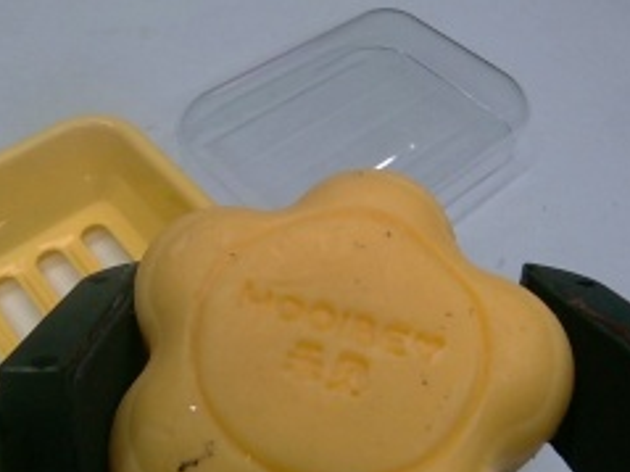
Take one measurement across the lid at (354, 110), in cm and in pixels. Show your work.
Physical size ≈ 14.8 cm
Opposite edges: (195, 100), (524, 122)
Size in pixels = sqrt((524 - 195)^2 + (122 - 100)^2) = 330 px
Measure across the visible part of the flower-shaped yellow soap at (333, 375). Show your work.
Physical size ≈ 4.8 cm
Opposite edges: (150, 347), (562, 412)
Size in pixels = sqrt((562 - 150)^2 + (412 - 347)^2) = 417 px
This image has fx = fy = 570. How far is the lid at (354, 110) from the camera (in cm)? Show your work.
Distance = focal length * physical size / size in pixels = 570 * 14.8 / 330 = 25.6 cm
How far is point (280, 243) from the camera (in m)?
0.066
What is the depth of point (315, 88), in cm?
26.4
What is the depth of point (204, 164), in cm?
23.5
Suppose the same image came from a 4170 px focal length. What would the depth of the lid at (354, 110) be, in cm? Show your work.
Distance = focal length * physical size / size in pixels = 4170 * 14.8 / 330 = 187.0 cm
